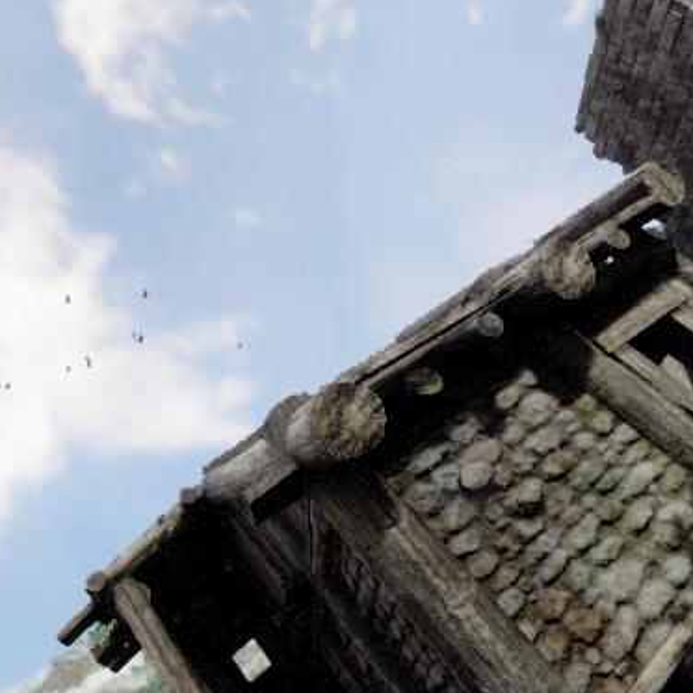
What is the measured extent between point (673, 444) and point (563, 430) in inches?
35.9

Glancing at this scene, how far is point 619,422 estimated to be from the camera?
5.15 m

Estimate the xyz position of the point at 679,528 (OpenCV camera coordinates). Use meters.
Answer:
(2.65, 1.46, 4.44)

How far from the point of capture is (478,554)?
14.0 feet

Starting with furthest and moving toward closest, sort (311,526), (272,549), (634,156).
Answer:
(634,156), (272,549), (311,526)

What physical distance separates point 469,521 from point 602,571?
106 cm

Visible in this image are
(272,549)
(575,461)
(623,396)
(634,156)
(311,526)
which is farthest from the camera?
(634,156)

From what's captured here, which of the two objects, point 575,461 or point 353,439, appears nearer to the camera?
point 353,439

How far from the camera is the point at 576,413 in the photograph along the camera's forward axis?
523cm

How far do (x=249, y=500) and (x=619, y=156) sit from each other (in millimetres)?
16641

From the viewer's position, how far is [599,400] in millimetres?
5309

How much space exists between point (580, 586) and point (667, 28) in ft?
47.3

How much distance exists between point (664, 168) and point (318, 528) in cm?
532

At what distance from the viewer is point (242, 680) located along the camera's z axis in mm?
13715

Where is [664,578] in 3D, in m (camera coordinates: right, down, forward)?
(2.39, 1.75, 4.14)

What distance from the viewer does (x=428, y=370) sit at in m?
5.03

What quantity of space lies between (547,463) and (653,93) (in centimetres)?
1405

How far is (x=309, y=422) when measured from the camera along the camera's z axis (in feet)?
13.5

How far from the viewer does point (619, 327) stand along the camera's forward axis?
601cm

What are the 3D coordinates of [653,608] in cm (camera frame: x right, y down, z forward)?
(224, 191, 398)

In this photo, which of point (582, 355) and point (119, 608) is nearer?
point (582, 355)

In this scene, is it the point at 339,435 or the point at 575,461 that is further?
the point at 575,461

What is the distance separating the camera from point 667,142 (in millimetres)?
15913
